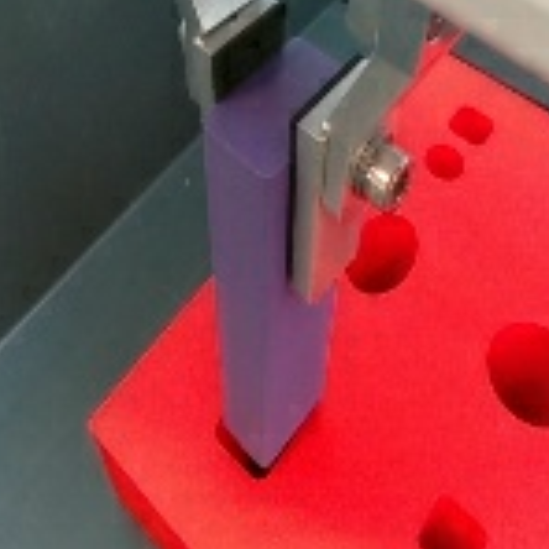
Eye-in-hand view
- What distance is the spot at column 339, row 343 from the camera at? No need to be exact. Write numbers in words.
- Twenty-two centimetres
- whether the spot at column 105, row 424 is farther from the viewer than the spot at column 428, row 213
(Y/N)
- N
- I need to know which of the spot at column 346, row 387 and the spot at column 90, row 317 is farther from the camera.
- The spot at column 90, row 317
- How far back from the lens is the spot at column 191, row 272? No need to be exact. Write numbers in words.
- Thirty centimetres
- Length of the straight line joining the spot at column 339, row 343 and the spot at column 191, row 272? No need to be exact. Write numbers in words.
- Eleven centimetres
